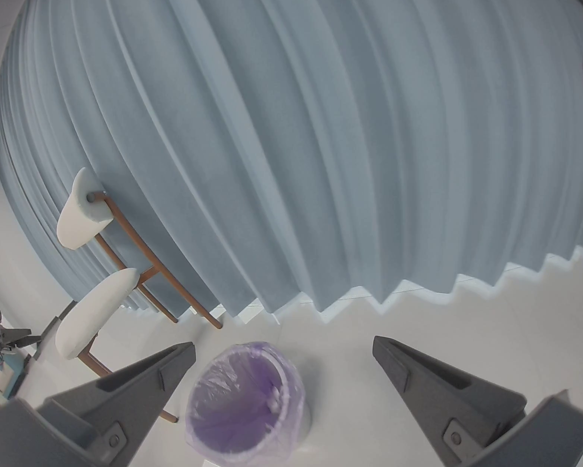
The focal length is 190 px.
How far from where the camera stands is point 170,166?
51.8 centimetres

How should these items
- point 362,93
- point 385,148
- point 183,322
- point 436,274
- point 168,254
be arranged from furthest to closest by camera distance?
point 183,322, point 168,254, point 436,274, point 385,148, point 362,93

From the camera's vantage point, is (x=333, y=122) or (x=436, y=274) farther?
(x=436, y=274)

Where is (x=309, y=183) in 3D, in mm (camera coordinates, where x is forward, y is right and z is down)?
(448, 43, -117)

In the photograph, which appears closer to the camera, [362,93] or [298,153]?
[362,93]

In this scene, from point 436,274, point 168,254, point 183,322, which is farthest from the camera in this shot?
point 183,322

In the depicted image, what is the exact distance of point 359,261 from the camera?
0.58 m

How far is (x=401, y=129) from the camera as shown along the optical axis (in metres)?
0.35

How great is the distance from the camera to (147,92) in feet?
1.11

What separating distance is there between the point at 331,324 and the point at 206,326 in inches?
22.73

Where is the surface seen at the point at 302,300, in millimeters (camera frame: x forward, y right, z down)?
(734, 46, 262)

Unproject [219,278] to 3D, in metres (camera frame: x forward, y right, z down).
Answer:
(0.685, -0.270, 0.166)

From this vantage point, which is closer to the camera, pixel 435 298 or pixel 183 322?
pixel 435 298

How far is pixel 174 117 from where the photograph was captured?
387 millimetres

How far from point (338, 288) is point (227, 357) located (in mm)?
401

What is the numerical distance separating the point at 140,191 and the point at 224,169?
0.38 meters

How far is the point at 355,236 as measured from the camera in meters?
0.53

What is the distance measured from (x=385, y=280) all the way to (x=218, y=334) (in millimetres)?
694

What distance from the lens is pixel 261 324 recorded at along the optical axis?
0.71 meters

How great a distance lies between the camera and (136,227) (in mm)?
605

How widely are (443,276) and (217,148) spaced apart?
2.370ft

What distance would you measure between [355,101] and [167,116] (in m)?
0.42

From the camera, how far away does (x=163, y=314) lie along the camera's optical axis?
0.97 meters
